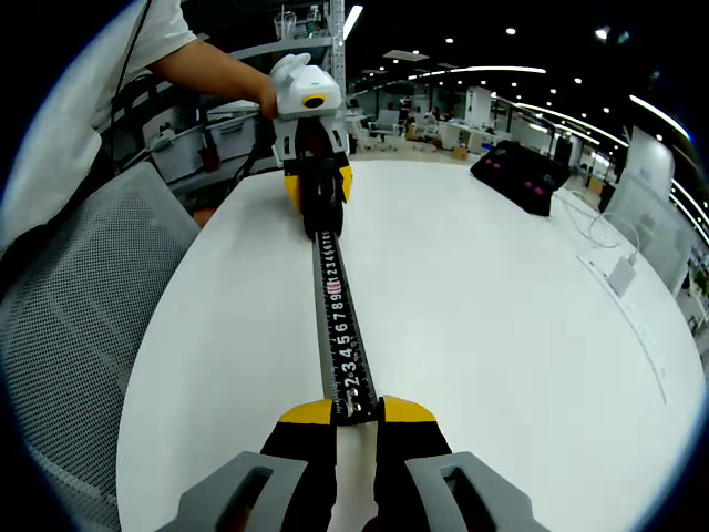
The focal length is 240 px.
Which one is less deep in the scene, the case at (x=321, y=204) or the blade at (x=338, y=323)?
the blade
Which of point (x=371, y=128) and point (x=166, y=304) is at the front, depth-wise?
point (x=166, y=304)
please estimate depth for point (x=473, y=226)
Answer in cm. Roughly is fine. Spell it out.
twenty-eight centimetres
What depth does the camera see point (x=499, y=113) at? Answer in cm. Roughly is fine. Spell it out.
three hundred ninety-four centimetres
